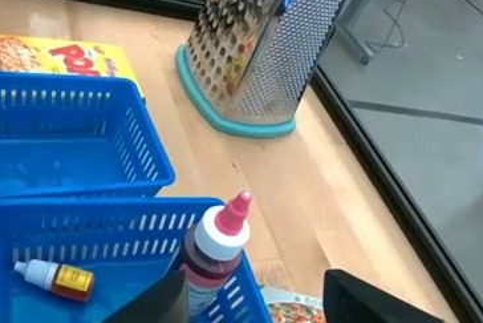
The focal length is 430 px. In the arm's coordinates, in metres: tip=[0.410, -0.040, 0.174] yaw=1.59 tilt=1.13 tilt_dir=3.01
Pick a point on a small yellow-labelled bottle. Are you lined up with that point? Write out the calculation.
Small yellow-labelled bottle: pixel (56, 281)
Where the gripper would land if lowered vertically: below the picture
Error right in the picture: about -0.063 m
Error up in the picture: about 0.084 m
Picture right, in the arm's axes = (cos(yaw), sin(yaw)) = (cos(1.59), sin(1.59)) = (-0.019, 1.000)
Picture up, in the arm's axes = (-sin(yaw), cos(yaw)) = (-1.000, -0.019)
Move = error right * picture right + error up * picture up = -0.063 * (-0.019, 1.000) + 0.084 * (-1.000, -0.019) = (-0.083, -0.065) m
Goal = tip + move = (0.410, -0.040) + (-0.083, -0.065) = (0.327, -0.105) m
Length of the move = sqrt((-0.083)^2 + (-0.065)^2) = 0.105 m
Lined up (within 0.02 m)? 0.105 >= 0.02, so no
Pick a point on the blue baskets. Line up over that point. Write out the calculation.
Blue baskets: pixel (25, 145)
Where the gripper would land if lowered vertically: below the picture
Error right in the picture: about -0.116 m
Error up in the picture: about 0.205 m
Picture right, in the arm's axes = (cos(yaw), sin(yaw)) = (cos(1.59), sin(1.59)) = (-0.019, 1.000)
Picture up, in the arm's axes = (-sin(yaw), cos(yaw)) = (-1.000, -0.019)
Move = error right * picture right + error up * picture up = -0.116 * (-0.019, 1.000) + 0.205 * (-1.000, -0.019) = (-0.203, -0.120) m
Goal = tip + move = (0.410, -0.040) + (-0.203, -0.120) = (0.207, -0.160) m
Length of the move = sqrt((-0.203)^2 + (-0.120)^2) = 0.236 m
Lined up before moving (within 0.02 m)? 0.236 >= 0.02, so no
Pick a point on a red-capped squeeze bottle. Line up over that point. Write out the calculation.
Red-capped squeeze bottle: pixel (214, 243)
Where the gripper would land if lowered vertically: below the picture
Error right in the picture: about 0.013 m
Error up in the picture: about 0.076 m
Picture right, in the arm's axes = (cos(yaw), sin(yaw)) = (cos(1.59), sin(1.59)) = (-0.019, 1.000)
Picture up, in the arm's axes = (-sin(yaw), cos(yaw)) = (-1.000, -0.019)
Move = error right * picture right + error up * picture up = 0.013 * (-0.019, 1.000) + 0.076 * (-1.000, -0.019) = (-0.076, 0.012) m
Goal = tip + move = (0.410, -0.040) + (-0.076, 0.012) = (0.334, -0.028) m
Length of the move = sqrt((-0.076)^2 + 0.012^2) = 0.077 m
Lined up before moving (within 0.02 m)? 0.077 >= 0.02, so no
